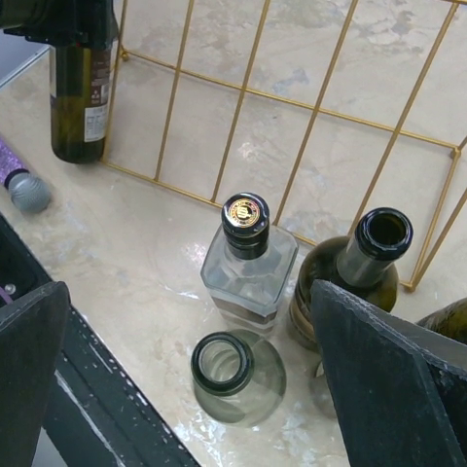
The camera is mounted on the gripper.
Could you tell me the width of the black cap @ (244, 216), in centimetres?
2.7 cm
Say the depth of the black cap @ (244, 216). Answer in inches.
9.9 in
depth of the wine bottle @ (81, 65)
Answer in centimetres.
50.7 cm
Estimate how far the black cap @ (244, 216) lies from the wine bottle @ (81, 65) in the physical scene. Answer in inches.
14.2 in
